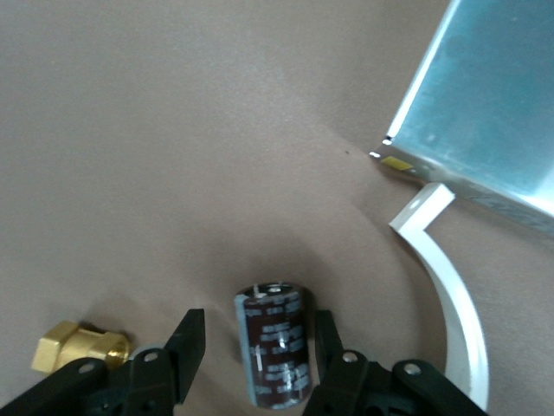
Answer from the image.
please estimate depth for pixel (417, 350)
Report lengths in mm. around 156mm
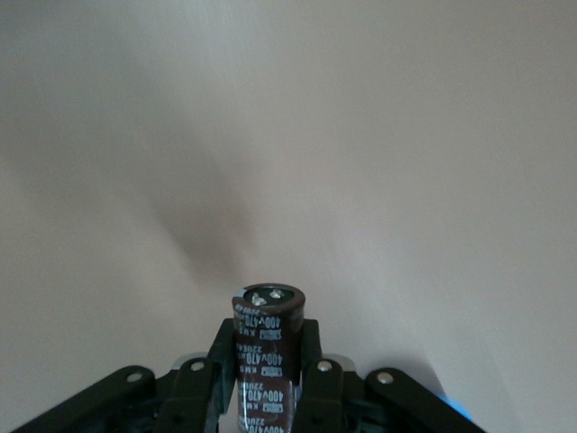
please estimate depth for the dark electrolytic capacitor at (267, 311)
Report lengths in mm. around 127mm
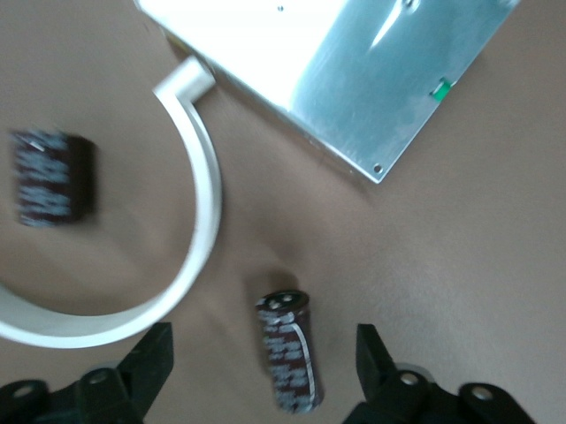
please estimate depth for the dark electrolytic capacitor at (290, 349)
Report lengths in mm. around 182mm
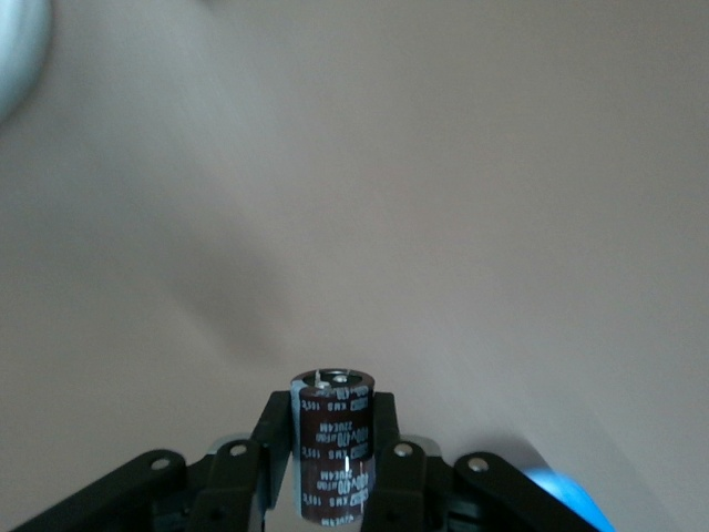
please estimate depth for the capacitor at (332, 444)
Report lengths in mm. around 140mm
